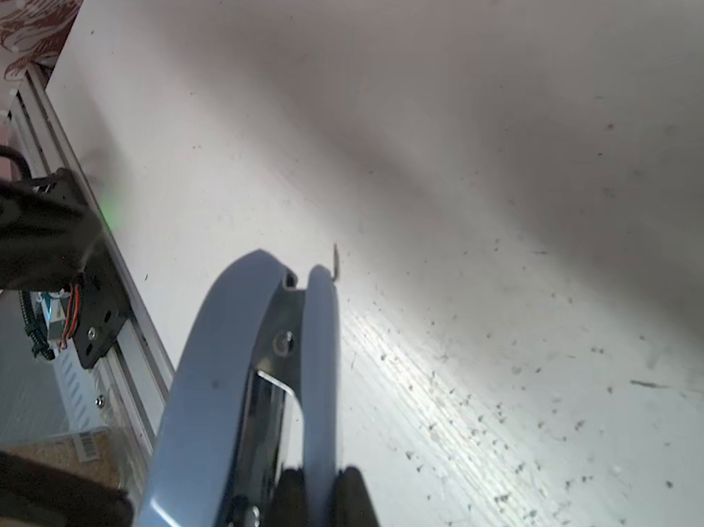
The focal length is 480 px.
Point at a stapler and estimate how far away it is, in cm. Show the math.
Location: (259, 357)
Edge pixels: (143, 496), (337, 449)
Apparent size = sqrt((337 - 143)^2 + (496 - 449)^2) = 200 px
Real size ≈ 3.9 cm
Depth = focal length * real size / apparent size = 480 * 3.9 / 200 = 9.4 cm
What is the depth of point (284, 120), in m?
0.305
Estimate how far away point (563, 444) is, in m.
0.183
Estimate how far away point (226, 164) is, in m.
0.336
